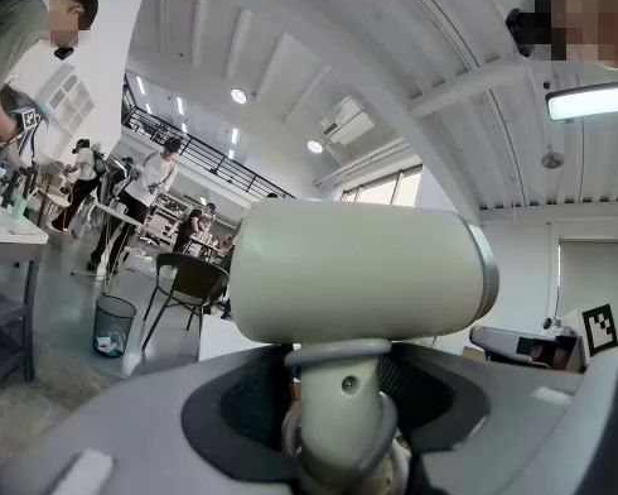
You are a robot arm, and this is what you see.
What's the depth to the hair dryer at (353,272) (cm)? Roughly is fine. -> 7 cm, roughly.
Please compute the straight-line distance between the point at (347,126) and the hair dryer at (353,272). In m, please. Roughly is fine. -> About 5.82 m apart.
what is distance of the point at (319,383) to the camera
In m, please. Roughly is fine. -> Roughly 0.07 m.
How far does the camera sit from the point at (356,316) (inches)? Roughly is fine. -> The camera is 3 in from the point at (356,316).
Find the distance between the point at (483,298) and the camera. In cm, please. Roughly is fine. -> Its depth is about 6 cm.
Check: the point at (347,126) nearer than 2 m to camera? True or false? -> False.
